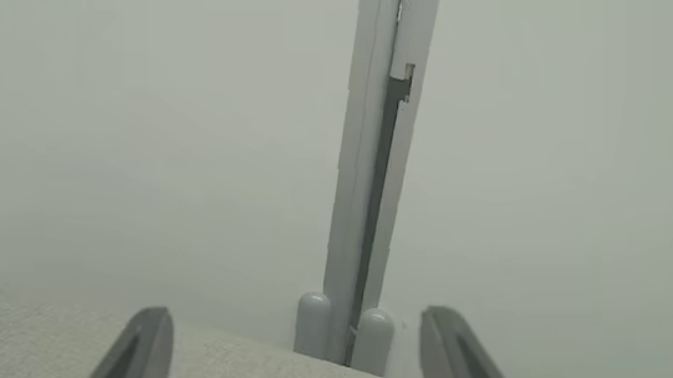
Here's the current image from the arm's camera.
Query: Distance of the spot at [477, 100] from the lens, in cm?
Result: 57 centimetres
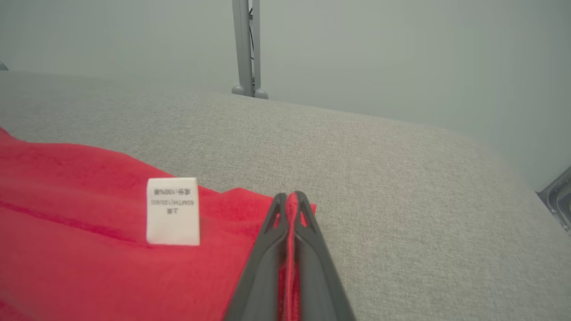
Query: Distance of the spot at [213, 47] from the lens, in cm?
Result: 59 centimetres
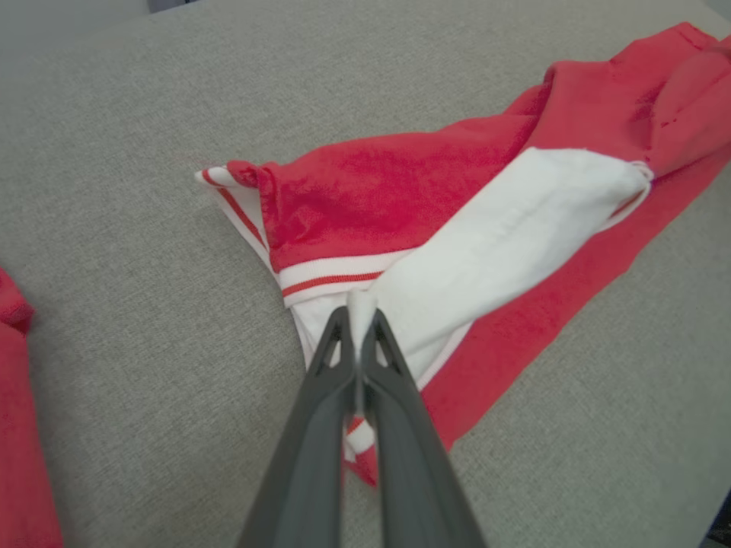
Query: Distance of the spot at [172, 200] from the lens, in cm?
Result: 19 centimetres
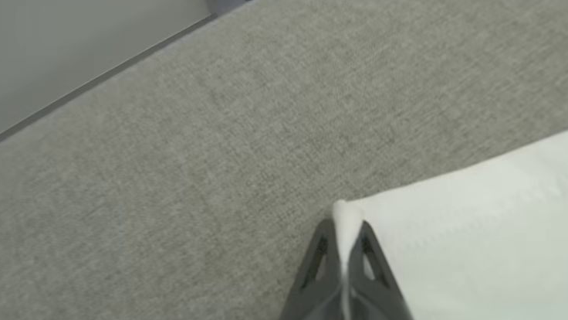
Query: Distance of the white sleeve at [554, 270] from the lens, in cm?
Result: 9 centimetres
